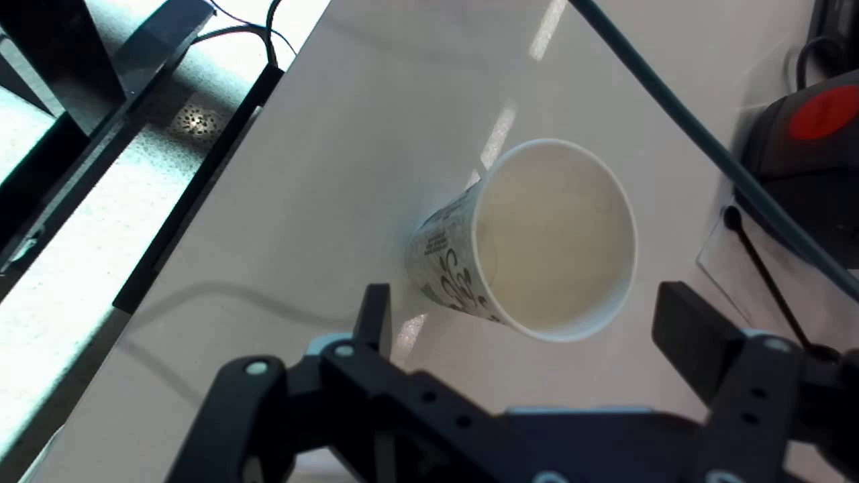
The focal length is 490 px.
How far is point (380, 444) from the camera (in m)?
0.10
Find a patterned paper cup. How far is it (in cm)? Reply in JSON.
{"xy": [537, 238], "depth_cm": 27.5}
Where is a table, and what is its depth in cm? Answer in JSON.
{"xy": [321, 201], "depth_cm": 28.9}
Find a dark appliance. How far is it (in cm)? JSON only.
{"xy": [804, 164], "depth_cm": 37.5}
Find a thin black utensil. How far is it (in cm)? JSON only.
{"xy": [766, 272], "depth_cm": 43.6}
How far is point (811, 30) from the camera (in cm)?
50.7
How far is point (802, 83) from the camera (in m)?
0.48
